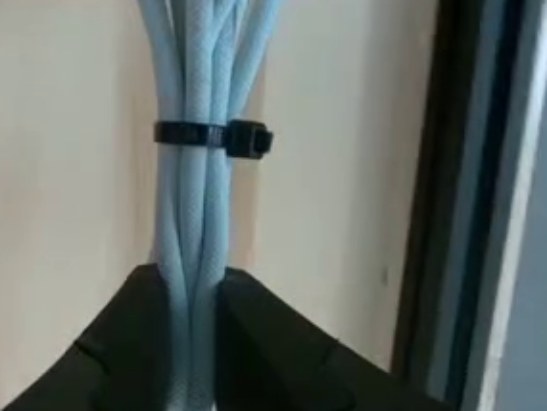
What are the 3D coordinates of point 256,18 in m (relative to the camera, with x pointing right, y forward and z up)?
(-0.003, 0.097, 0.029)

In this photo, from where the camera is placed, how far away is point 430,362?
22.1 cm

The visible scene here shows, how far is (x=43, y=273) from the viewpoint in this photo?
17.4 cm

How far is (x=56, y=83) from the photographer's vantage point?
0.163 metres

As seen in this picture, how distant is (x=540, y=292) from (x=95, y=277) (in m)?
0.158

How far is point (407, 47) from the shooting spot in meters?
0.201

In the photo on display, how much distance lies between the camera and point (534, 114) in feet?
0.701

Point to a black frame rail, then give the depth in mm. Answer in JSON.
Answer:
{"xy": [480, 139], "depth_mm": 206}

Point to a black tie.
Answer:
(204, 139)

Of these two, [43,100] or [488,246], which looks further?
[488,246]

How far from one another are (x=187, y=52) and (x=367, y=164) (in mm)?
122

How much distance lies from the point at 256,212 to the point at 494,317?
3.42 inches

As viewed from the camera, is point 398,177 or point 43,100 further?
point 398,177

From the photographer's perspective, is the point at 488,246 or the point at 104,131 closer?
the point at 104,131

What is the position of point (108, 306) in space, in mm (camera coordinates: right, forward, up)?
(-23, 85, -14)

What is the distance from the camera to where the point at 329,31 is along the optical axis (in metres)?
0.190

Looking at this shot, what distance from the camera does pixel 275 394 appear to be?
6.9cm

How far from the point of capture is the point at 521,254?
235 mm

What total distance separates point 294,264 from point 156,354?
0.437 feet
